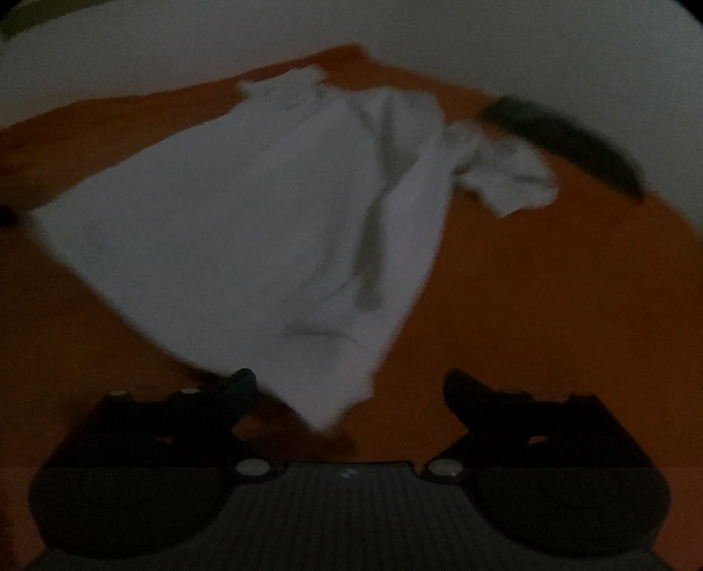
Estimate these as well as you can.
Question: Checking: how far is pixel (352, 288) from my camera right now? [meters]
Answer: 0.291

Question: How much depth separates pixel (470, 356) from pixel (631, 305)? [meters]
Answer: 0.072

Question: Tell which is farther away: pixel (597, 351) or pixel (496, 38).
Answer: pixel (496, 38)

Question: Looking at this photo, what's the depth of pixel (505, 79)? [meters]
Answer: 0.949

Question: How far away from the viewer does pixel (414, 65) sit? [meters]
Answer: 1.134

Question: Report the point-to-point distance between pixel (597, 351) and pixel (631, 305). [meters]
Answer: 0.141

Question: need distance pixel (352, 288) to pixel (470, 356)
[meters]
Answer: 0.118

